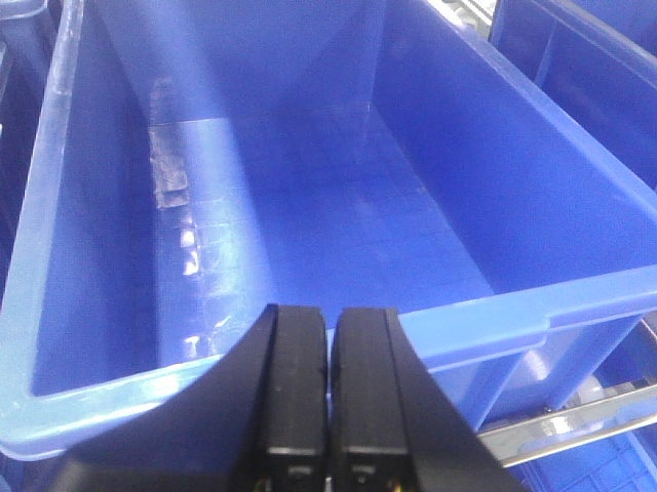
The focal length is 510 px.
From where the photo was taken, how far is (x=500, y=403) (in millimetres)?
334

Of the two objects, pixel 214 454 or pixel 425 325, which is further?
pixel 425 325

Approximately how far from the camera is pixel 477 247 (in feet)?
1.531

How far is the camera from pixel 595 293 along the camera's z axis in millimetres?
253

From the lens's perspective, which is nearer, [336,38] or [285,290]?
[285,290]

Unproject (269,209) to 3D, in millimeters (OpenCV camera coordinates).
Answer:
(-49, -14, 523)

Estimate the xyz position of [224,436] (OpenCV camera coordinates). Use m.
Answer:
(-0.012, 0.028, 0.066)

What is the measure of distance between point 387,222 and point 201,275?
19.0 cm

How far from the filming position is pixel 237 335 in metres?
0.413

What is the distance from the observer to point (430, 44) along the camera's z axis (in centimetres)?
50.0

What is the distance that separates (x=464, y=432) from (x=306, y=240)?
421mm

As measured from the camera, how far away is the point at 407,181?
56.0 centimetres

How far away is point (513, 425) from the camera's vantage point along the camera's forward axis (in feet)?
1.180

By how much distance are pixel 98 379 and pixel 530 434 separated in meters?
0.286

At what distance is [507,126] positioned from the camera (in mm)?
398

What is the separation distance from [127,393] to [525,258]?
0.312 m

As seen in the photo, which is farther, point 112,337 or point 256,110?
point 256,110
